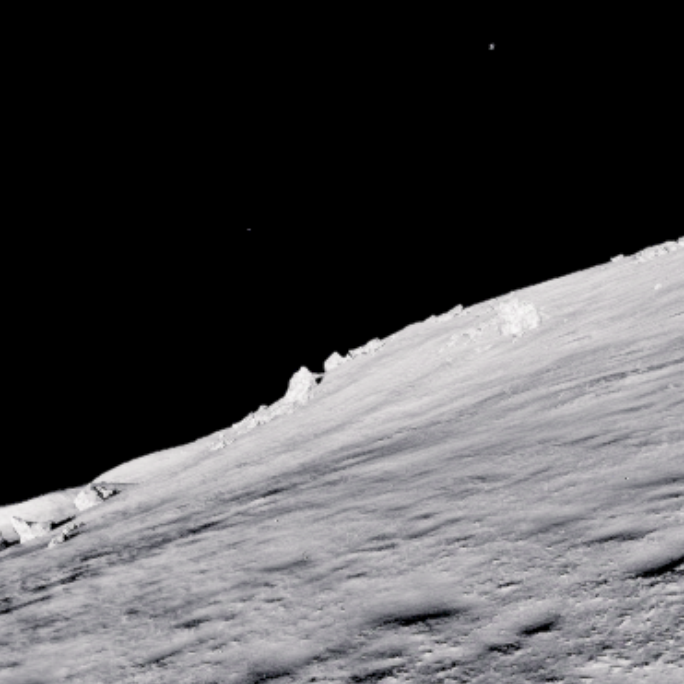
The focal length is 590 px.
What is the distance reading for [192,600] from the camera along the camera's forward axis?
921cm

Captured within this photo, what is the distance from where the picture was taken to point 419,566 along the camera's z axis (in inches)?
288

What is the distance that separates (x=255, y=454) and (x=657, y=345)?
27120mm

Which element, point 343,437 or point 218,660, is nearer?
point 218,660

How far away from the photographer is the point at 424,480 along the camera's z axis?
42.4ft

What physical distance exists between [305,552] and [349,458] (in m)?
12.7

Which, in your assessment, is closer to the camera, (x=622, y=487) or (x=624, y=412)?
(x=622, y=487)

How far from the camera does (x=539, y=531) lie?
7.21 metres

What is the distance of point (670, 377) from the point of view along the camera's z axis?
15.5 meters

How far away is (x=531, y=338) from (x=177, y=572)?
3147 centimetres

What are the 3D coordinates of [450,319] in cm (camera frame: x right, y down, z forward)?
(1053, -172, 5775)

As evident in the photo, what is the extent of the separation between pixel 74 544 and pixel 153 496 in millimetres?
12861

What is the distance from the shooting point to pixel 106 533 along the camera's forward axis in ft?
93.3

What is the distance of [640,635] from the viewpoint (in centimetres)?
415

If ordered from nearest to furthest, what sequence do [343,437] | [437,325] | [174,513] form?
[174,513]
[343,437]
[437,325]

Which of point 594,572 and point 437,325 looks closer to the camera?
point 594,572

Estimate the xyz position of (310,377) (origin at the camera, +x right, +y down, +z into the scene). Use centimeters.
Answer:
(-309, 386, 5872)

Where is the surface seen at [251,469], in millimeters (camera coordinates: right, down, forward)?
(-5349, 7731, 34304)

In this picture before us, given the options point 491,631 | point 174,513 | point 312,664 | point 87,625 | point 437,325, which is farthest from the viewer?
point 437,325

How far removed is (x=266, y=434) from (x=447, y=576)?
4233 centimetres

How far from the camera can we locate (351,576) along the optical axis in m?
7.83

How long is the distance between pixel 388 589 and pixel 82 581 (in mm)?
11275

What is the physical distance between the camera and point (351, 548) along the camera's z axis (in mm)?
9286
